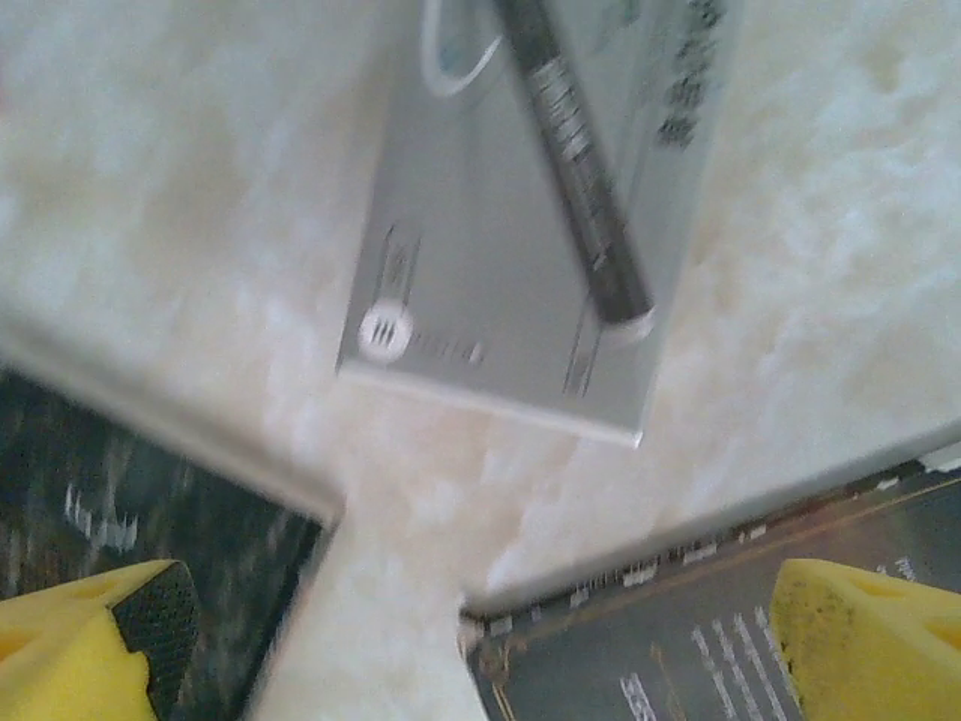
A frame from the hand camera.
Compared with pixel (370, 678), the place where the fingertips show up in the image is higher.
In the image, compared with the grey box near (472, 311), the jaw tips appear lower.
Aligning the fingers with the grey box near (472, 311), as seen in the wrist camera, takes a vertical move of 18 mm up.
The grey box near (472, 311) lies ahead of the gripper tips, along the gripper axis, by 76 mm.
